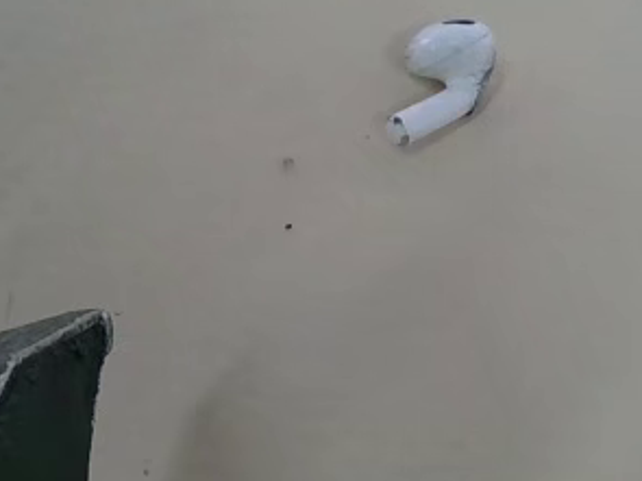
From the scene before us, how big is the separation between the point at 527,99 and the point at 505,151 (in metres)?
0.01

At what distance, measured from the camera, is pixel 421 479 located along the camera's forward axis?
0.382 feet

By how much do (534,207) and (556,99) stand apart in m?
0.03

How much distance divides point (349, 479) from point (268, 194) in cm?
5.1

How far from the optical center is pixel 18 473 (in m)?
0.07

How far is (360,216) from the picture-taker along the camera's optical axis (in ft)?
0.47

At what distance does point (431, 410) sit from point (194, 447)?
3.4cm

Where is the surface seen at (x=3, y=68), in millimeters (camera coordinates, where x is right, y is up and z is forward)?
(-60, 32, 160)

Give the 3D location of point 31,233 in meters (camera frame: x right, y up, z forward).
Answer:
(-0.047, 0.001, 0.139)

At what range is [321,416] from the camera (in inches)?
4.80

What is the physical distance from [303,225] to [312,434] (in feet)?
0.12

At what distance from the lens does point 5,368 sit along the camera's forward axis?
2.92 inches

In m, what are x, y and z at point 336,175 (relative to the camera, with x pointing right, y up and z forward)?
(0.003, 0.011, 0.148)

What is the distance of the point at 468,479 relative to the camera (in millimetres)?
116

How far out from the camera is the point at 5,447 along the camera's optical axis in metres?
0.07

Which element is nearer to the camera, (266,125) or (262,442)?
(262,442)

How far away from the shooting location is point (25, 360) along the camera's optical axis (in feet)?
0.25

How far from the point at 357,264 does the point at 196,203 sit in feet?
0.10

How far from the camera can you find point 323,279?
0.14m
